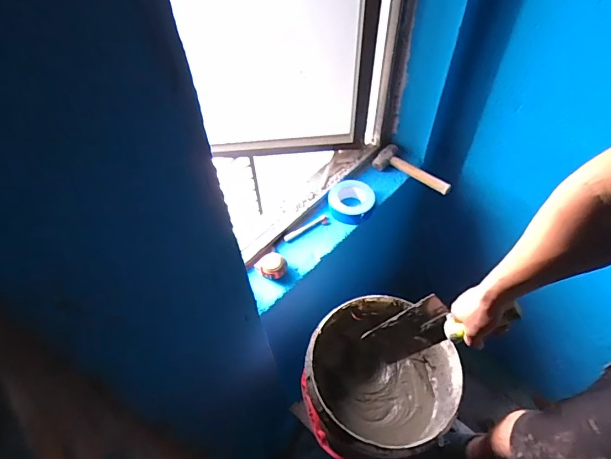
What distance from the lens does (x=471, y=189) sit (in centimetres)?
121.2

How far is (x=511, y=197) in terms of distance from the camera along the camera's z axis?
1208 mm

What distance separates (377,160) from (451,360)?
0.66 meters

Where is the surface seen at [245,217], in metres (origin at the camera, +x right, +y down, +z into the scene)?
(-0.327, -0.065, 2.194)

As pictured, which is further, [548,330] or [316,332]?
[548,330]

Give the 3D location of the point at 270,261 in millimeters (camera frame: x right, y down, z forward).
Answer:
(-90, 81, 1031)

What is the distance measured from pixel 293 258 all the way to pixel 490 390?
119.3 centimetres

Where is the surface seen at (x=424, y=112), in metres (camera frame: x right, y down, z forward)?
(0.363, -0.356, 1.228)

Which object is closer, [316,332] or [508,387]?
[316,332]

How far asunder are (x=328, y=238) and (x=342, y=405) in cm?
43.7

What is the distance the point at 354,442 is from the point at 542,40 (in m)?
1.04

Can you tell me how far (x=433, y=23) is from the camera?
1.07m

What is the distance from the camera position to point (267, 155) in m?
1.29

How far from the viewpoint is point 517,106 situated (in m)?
1.10

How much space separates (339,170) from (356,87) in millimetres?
250

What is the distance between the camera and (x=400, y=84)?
3.897 feet

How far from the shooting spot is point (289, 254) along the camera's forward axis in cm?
109.9

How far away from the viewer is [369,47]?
1.14m

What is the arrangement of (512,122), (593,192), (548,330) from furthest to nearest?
(548,330)
(512,122)
(593,192)

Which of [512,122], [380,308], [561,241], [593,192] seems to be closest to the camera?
[593,192]

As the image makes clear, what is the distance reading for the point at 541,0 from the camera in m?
0.95

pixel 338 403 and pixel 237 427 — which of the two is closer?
pixel 338 403

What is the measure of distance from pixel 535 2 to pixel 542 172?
46.1 cm
